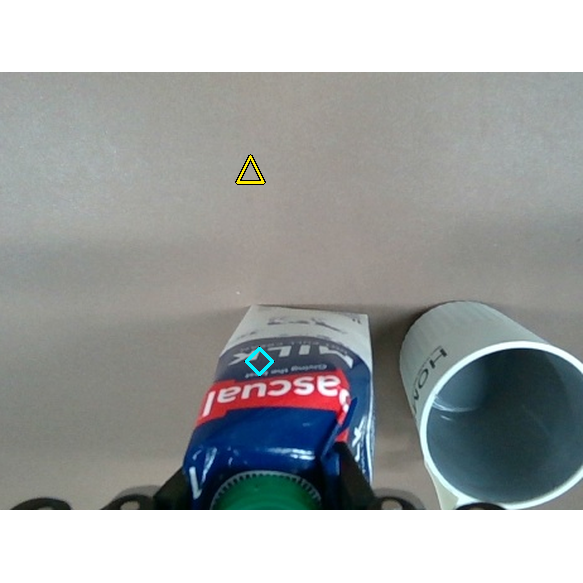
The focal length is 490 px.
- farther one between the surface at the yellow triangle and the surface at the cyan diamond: The surface at the yellow triangle
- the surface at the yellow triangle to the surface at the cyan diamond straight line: 15.6 cm
